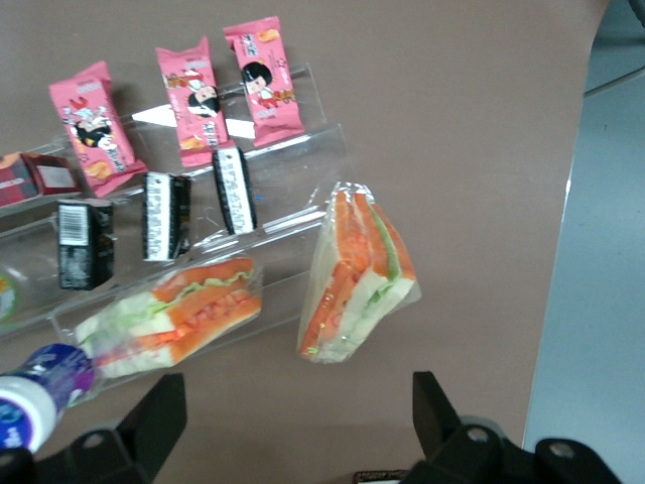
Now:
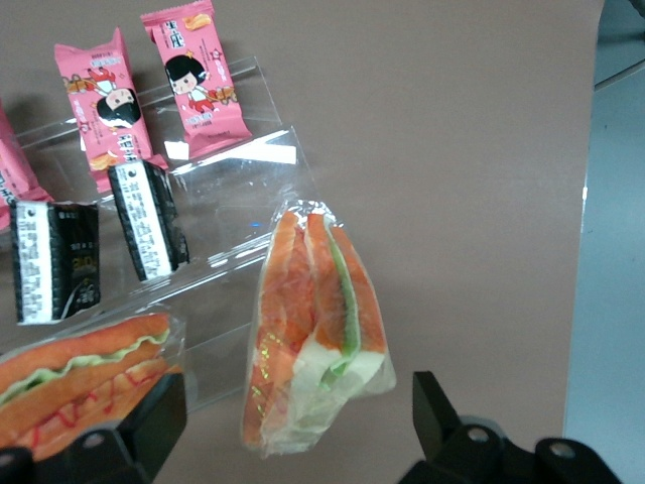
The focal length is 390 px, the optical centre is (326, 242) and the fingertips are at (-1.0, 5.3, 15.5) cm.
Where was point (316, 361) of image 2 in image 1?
[370, 285]
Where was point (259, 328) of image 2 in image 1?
[335, 263]
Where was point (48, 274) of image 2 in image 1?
[167, 226]
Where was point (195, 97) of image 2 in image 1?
[263, 96]
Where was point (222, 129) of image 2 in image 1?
[282, 122]
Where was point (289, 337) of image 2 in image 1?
[355, 269]
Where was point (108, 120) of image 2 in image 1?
[195, 110]
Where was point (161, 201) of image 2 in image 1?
[247, 177]
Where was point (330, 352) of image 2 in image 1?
[380, 278]
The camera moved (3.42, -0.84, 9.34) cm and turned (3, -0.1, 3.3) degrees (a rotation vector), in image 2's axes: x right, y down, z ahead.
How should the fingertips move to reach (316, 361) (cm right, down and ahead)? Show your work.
Match in image 1: (370, 285)
Lens distortion: small
With the camera's turn undone = (370, 285) rotated by (-3, 0.1, -3.3) degrees = (374, 303)
Parallax in x = 374 - 316 = 58 px
Pixels from centre = 374 - 326 = 48 px
Depth = (focal length · move right - pixels from centre · move ahead) / parallax = (390 · 3.42 - 48 · 9.34) / 58 = (1333.8 - 448.32) / 58 = 885.48 / 58 = 15.3 cm
Right of the camera = (x - centre x) · depth / focal length = (316 - 326) · 15.3 / 390 = -0.4 cm
Down from the camera = (y - centre y) · depth / focal length = (361 - 242) · 15.3 / 390 = 4.7 cm
Offset = (right, down, depth) - fingertips = (-0.4, 4.7, 15.3) - (-1.0, 5.3, 15.5) = (0.6, -0.6, -0.2) cm
Between the fingers? yes
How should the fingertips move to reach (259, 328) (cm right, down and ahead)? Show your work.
Match in image 1: (335, 263)
Lens distortion: small
With the camera's turn undone = (335, 263) rotated by (-3, 0.1, -3.3) degrees = (338, 283)
Parallax in x = 338 - 259 = 79 px
Pixels from centre = 338 - 326 = 12 px
Depth = (focal length · move right - pixels from centre · move ahead) / parallax = (390 · 3.42 - 12 · 9.34) / 79 = (1333.8 - 112.08) / 79 = 1221.72 / 79 = 15.5 cm
Right of the camera = (x - centre x) · depth / focal length = (259 - 326) · 15.5 / 390 = -2.7 cm
Down from the camera = (y - centre y) · depth / focal length = (328 - 242) · 15.5 / 390 = 3.4 cm
Offset = (right, down, depth) - fingertips = (-2.7, 3.4, 15.5) - (-1.0, 5.3, 15.5) = (-1.7, -1.9, 0.0) cm
Between the fingers? no
